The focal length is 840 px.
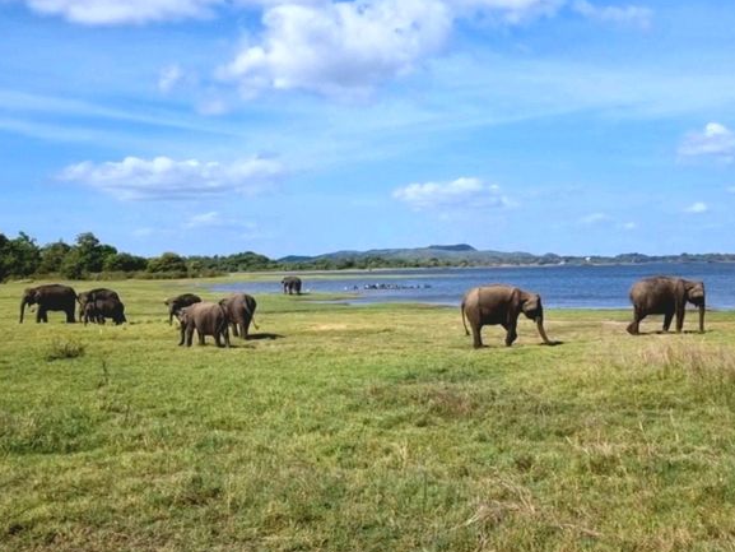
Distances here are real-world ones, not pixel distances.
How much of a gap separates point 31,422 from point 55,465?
1925mm

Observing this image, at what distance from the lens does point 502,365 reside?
1770 cm

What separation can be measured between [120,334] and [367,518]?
20343 mm

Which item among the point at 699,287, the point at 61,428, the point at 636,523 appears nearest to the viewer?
the point at 636,523

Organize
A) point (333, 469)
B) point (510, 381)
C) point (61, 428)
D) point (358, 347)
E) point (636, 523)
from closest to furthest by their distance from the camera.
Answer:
point (636, 523) → point (333, 469) → point (61, 428) → point (510, 381) → point (358, 347)

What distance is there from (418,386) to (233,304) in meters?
12.2

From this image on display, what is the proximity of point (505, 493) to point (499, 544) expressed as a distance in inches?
57.6

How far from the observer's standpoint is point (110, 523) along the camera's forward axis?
25.0 ft

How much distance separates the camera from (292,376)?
15.9m

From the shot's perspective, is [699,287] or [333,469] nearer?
[333,469]

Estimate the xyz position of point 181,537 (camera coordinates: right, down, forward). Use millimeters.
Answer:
(-1605, 2255, 7262)

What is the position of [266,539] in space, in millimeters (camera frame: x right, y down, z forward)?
(-857, 2247, 7156)

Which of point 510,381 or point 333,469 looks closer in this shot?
point 333,469

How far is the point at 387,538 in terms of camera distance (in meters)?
7.14

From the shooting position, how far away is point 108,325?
31363 millimetres

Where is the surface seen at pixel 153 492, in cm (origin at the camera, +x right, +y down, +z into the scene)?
(-214, 217, 841)

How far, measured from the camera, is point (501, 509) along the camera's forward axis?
7.58 m

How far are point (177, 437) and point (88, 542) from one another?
3.85 m

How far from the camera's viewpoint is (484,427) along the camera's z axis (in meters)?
11.2

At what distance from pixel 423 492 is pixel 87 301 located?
2721cm

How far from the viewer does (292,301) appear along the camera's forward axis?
165ft

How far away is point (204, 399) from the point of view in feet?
45.0

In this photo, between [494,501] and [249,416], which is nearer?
[494,501]
